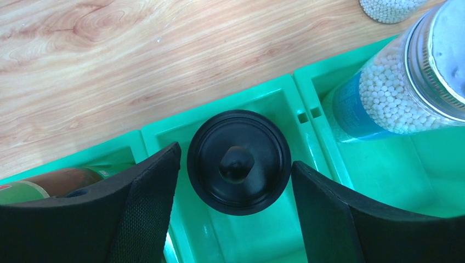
Operator: How wide should I open the fingers to get around the black knob-lid bottle at (239, 161), in millimetres?
Robot: 60 mm
Operator: Please give distance of the black knob-lid bottle at (239, 161) from the brown bottle at (55, 183). Report lengths in millimetres.
Robot: 108 mm
Operator: From where this photo was taken, how far away is the brown bottle at (55, 183), in millimetres?
Robot: 134 mm
Operator: Distance of the black knob-lid bottle at (239, 161) from the lens, in millimetres?
Robot: 115 mm
